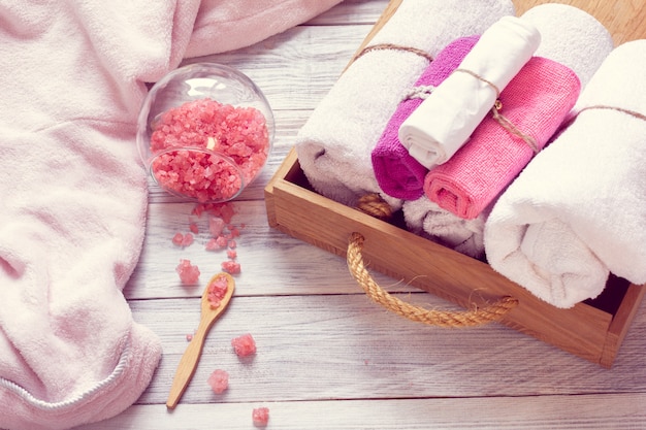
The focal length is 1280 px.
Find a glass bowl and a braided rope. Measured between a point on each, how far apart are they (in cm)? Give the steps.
Glass bowl: at (204, 132), depth ~ 113.1 cm
Braided rope: at (421, 311), depth ~ 103.1 cm
Offset in the image plane ~ 23.9 cm
Depth offset = 113.1 - 103.1 = 10.0 cm
Straight-line distance = sqrt(offset in the image plane**2 + depth offset**2) = sqrt(23.9**2 + 10.0**2) = 25.9 cm
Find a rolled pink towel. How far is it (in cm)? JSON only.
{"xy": [392, 150], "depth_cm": 100.1}
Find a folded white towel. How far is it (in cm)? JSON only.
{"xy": [469, 92], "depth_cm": 98.6}
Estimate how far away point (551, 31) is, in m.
1.085
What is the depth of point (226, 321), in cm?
111.4
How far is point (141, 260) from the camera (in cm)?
114.8
